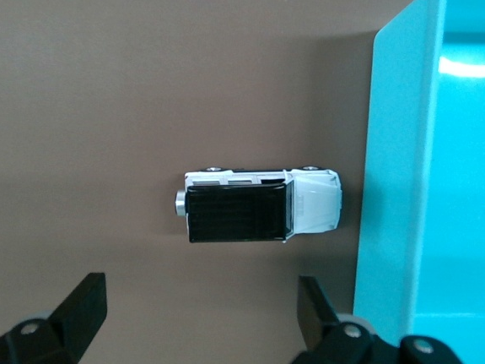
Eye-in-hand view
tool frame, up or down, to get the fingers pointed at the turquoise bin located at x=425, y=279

down

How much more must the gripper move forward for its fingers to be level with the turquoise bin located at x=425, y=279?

4.6 in

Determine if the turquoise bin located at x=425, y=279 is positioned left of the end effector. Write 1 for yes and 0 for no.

0

